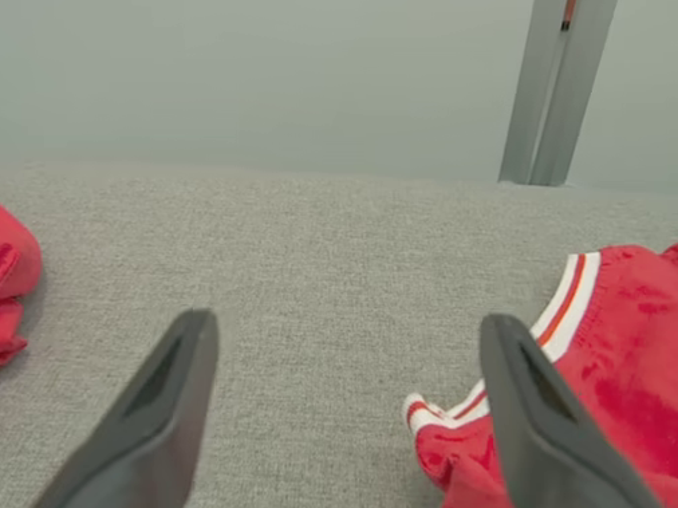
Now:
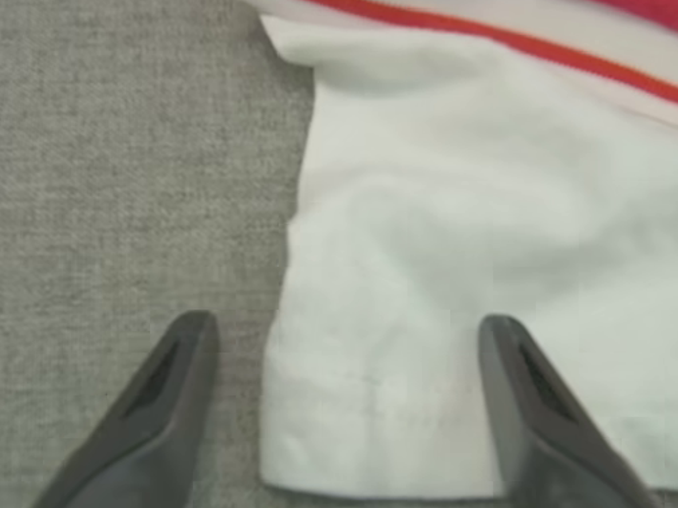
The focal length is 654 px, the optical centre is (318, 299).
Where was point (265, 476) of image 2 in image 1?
out of view
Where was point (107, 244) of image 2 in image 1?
out of view
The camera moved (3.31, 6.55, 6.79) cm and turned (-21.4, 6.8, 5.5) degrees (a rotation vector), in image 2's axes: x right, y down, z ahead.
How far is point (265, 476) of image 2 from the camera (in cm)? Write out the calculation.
Match in image 1: out of view, so can't triangulate
Depth by eye ≈ 9.2 cm
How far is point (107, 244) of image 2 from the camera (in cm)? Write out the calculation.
Match in image 1: out of view, so can't triangulate
Depth by eye ≈ 10.8 cm
